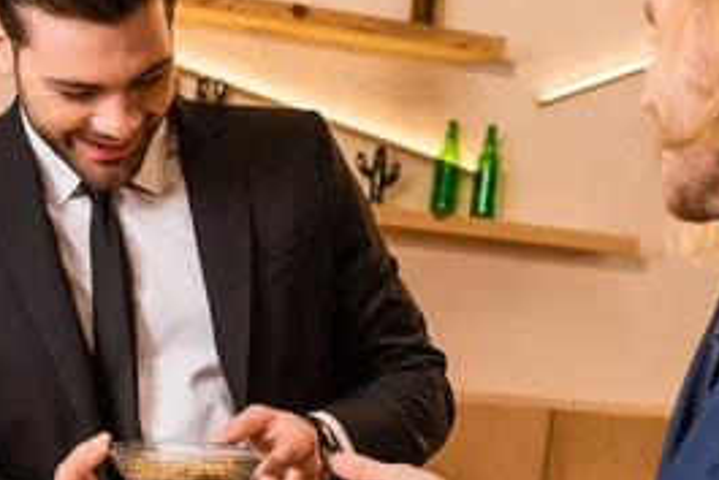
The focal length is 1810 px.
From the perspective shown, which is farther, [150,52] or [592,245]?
[592,245]

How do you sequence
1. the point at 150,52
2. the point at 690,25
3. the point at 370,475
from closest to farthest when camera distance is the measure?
the point at 690,25 → the point at 370,475 → the point at 150,52

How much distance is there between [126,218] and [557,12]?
3.48 m

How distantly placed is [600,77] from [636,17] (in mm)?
239

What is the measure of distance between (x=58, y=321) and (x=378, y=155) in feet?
10.2

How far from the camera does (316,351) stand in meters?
2.47

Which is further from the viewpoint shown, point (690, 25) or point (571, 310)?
point (571, 310)

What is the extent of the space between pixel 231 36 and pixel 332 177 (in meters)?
2.68

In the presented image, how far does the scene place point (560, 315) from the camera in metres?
5.79

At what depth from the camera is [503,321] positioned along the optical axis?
5.67 m

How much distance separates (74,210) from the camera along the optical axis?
2.43m

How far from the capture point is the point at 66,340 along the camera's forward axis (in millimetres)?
2298

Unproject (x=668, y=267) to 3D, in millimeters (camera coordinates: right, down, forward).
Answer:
(1009, 92, 6014)

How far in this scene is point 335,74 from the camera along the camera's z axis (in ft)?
17.6

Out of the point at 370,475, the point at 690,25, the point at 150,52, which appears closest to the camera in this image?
the point at 690,25

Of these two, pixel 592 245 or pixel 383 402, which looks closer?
pixel 383 402

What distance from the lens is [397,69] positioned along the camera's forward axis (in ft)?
18.0

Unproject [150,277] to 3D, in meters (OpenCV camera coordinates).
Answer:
(-0.28, 0.05, 2.41)

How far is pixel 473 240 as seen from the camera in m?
5.58

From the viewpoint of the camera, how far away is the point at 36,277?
91.5 inches

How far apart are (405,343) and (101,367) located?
1.47 ft

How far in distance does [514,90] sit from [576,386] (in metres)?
0.97

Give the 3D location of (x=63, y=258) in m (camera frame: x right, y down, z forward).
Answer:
(-0.40, 0.02, 2.41)
